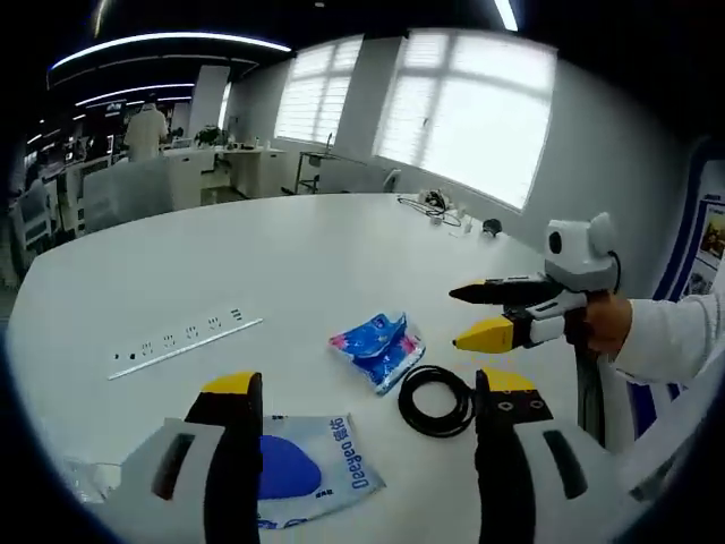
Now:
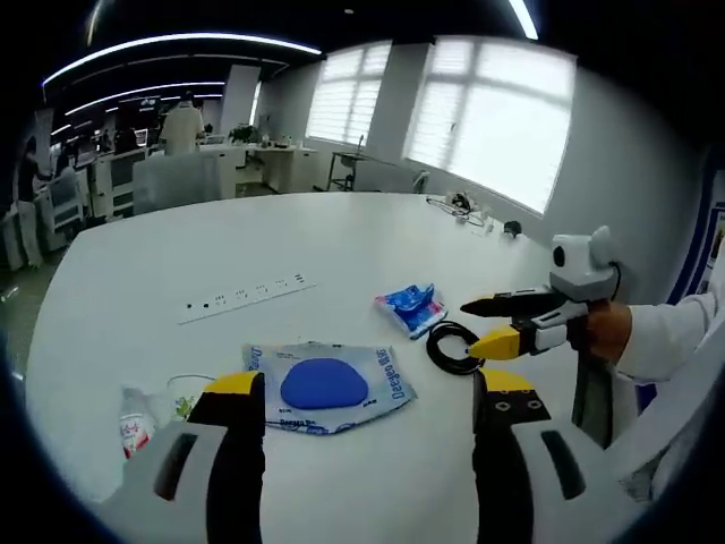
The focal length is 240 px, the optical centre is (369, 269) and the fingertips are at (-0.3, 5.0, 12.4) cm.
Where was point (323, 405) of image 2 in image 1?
[266, 495]
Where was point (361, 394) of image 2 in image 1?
[313, 482]
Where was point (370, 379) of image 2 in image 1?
[323, 461]
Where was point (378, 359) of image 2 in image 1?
[333, 432]
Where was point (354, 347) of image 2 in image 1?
[300, 417]
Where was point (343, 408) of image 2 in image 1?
[291, 499]
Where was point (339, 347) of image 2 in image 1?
[280, 419]
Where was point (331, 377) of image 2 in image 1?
[272, 462]
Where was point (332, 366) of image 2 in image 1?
[272, 446]
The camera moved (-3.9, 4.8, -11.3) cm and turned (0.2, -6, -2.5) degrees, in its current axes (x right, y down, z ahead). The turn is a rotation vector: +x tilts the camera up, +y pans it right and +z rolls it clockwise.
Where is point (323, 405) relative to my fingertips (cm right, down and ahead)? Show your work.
Match in image 1: (266, 495)
Lens distortion: too large to triangulate
Depth by eye: about 25.1 cm
Right of the camera: about -5.5 cm
Down from the camera: about 16.3 cm
Offset = (right, down, depth) - fingertips = (-5.5, 16.3, 25.1) - (-0.3, 5.0, 12.4) = (-5.2, 11.3, 12.7) cm
Between the fingers? no
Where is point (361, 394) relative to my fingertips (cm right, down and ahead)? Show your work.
Match in image 1: (313, 482)
Lens distortion: too large to triangulate
Depth by eye: about 27.6 cm
Right of the camera: about -0.9 cm
Down from the camera: about 16.0 cm
Offset = (right, down, depth) - fingertips = (-0.9, 16.0, 27.6) - (-0.3, 5.0, 12.4) = (-0.6, 11.0, 15.2) cm
Between the fingers? no
